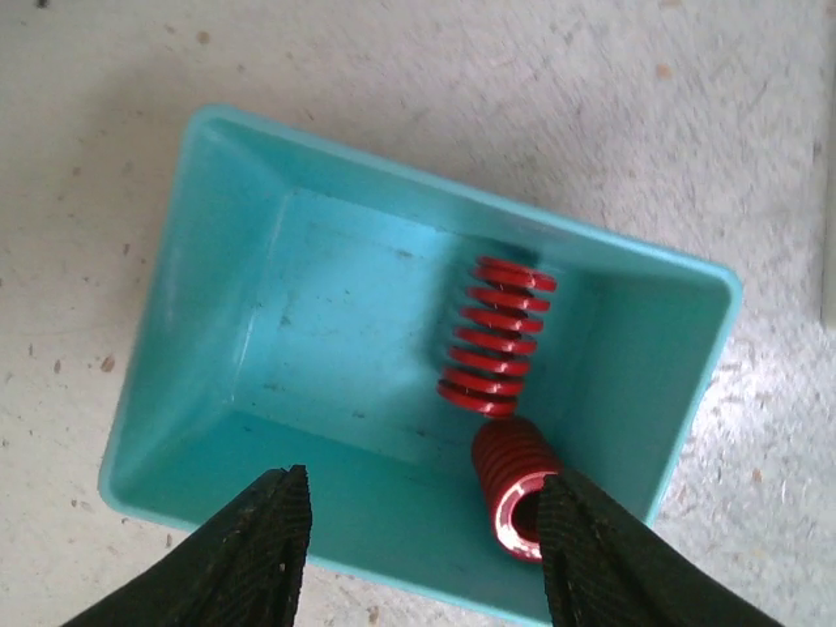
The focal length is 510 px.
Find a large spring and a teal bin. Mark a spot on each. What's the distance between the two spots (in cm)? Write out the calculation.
Large spring: at (497, 338), depth ≈ 16.7 cm
Teal bin: at (196, 325), depth ≈ 15.3 cm
Offset across the image ≈ 9.3 cm
Depth offset = 16.7 - 15.3 = 1.4 cm
Straight-line distance = sqrt(offset across the image^2 + depth offset^2) = sqrt(9.3^2 + 1.4^2) = 9.4 cm
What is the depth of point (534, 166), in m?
0.194
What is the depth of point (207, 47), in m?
0.185
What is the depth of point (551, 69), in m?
0.189
